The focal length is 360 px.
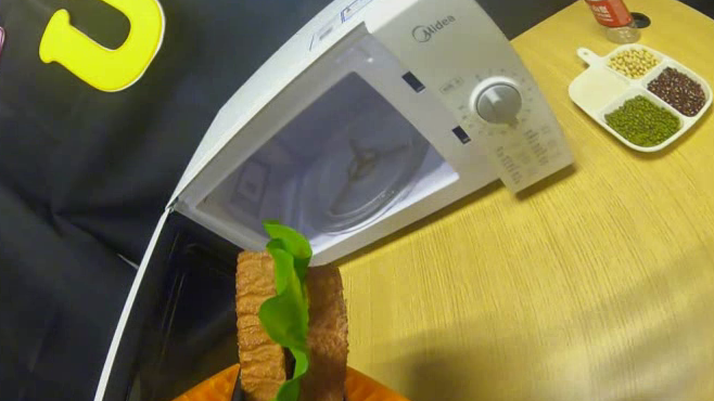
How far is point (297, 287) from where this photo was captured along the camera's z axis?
0.374ft

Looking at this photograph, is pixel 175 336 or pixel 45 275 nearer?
pixel 175 336

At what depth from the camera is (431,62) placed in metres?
0.241

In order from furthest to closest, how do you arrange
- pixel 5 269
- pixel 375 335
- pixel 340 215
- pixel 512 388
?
pixel 5 269 → pixel 340 215 → pixel 375 335 → pixel 512 388

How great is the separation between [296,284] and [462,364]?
0.233 m

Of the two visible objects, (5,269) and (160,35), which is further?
(5,269)

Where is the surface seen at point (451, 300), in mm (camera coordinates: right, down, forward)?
(96, 108, 322)

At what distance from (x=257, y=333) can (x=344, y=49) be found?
24.0 centimetres

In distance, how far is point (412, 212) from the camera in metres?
0.390

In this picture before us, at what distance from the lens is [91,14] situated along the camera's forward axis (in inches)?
17.97

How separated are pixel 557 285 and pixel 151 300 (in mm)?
355

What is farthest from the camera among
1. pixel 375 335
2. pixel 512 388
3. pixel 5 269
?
pixel 5 269

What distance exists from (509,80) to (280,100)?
193 millimetres

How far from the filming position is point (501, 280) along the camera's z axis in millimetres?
299

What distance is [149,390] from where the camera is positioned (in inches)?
7.78

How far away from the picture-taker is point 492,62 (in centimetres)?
23.9

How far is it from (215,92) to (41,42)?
473 mm

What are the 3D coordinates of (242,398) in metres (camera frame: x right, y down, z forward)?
(-0.037, 0.080, 0.101)

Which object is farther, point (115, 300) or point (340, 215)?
point (115, 300)

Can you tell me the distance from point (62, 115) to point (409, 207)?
2.691 ft

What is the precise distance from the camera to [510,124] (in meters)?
0.278

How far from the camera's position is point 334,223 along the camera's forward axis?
43.7 cm

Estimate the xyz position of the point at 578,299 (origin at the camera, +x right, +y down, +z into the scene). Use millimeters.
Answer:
(189, 85, 237)
